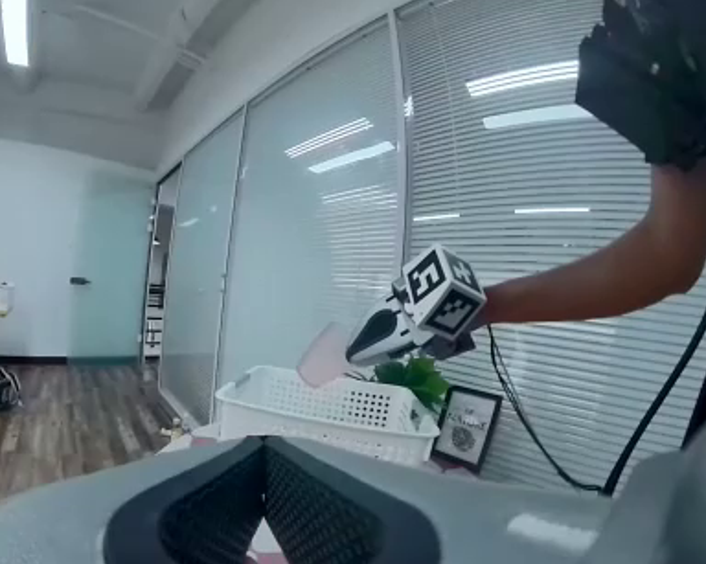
Checking: how far is the point at 182,140 from my camera right now?
[A] 4.7 feet [B] 7.6 feet
-> [B] 7.6 feet
Can you see whether the basket near 330,403 or the cup near 326,357 is farther from the camera?
[A] the cup [B] the basket
-> [B] the basket
Need depth of the point at 78,307 from the camera.
[A] 6.8 feet [B] 4.3 feet
-> [A] 6.8 feet
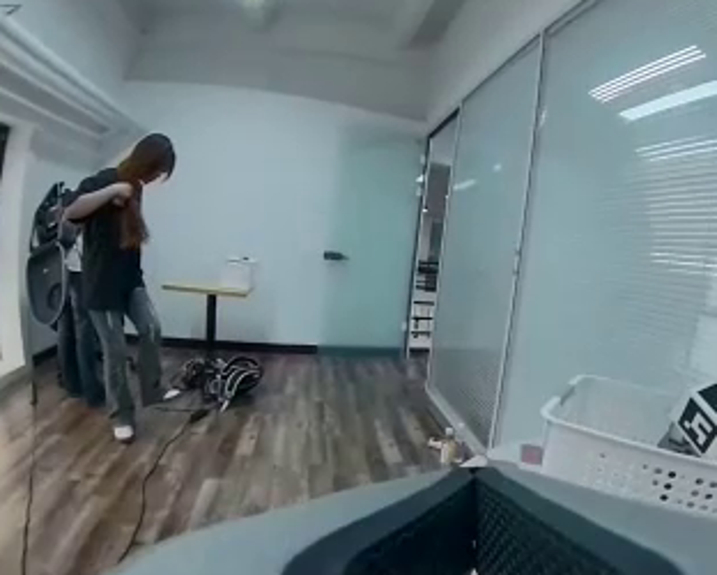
Checking: how far is the point at 644,210 from my camera right now?
[A] 1.3 feet [B] 0.6 feet [C] 2.7 feet
-> [C] 2.7 feet
Can you see whether the point at 683,302 or the point at 502,392 is farther from the camera?
[A] the point at 502,392 [B] the point at 683,302
-> [A] the point at 502,392
Need depth of the point at 520,134 from the camera.
[A] 24.3 feet [B] 14.6 feet [C] 8.7 feet [D] 5.2 feet
-> [D] 5.2 feet
